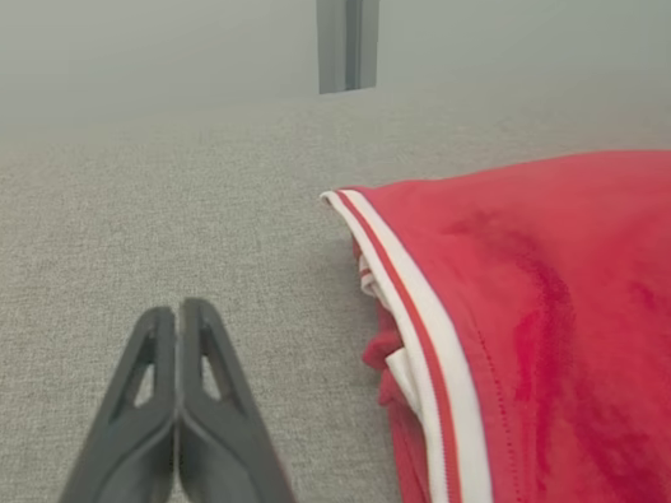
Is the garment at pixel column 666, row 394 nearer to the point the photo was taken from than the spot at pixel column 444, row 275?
Yes

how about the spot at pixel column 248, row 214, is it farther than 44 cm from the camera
No

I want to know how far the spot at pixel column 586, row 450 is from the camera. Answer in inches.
About 7.4 in

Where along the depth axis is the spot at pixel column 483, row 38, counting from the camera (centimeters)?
About 74.7 cm

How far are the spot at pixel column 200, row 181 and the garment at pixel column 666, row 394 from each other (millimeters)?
About 226 mm

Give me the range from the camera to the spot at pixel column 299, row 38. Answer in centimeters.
About 70.4 cm

